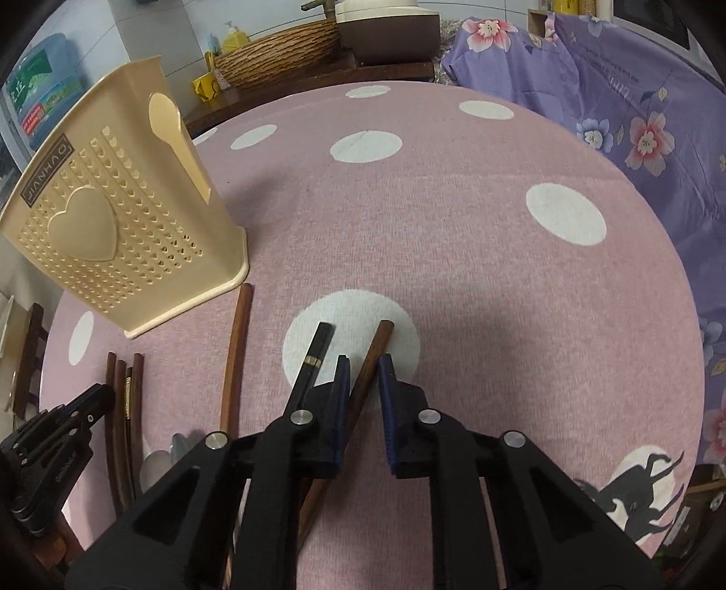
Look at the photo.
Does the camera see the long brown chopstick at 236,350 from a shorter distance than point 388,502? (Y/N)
N
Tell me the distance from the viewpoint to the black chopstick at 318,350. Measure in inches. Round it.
6in
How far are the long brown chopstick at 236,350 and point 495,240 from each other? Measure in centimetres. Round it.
18cm
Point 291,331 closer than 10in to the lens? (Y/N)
Y
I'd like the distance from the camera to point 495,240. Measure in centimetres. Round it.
17cm
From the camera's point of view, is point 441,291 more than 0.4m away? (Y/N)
N
